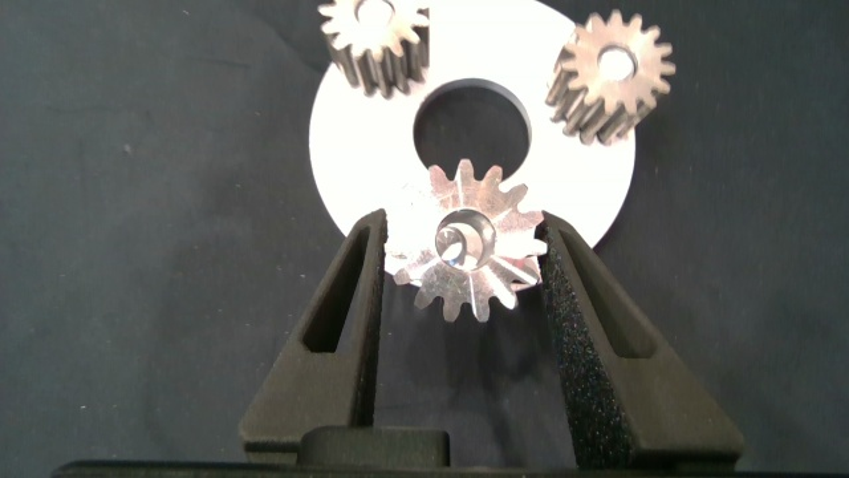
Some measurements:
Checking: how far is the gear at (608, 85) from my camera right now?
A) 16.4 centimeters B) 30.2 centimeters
A) 16.4 centimeters

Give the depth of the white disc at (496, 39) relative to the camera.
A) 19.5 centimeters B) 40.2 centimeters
A) 19.5 centimeters

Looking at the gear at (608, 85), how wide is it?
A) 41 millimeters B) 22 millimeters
A) 41 millimeters

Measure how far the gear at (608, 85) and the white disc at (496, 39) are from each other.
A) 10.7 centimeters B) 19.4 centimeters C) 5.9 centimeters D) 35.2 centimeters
C) 5.9 centimeters

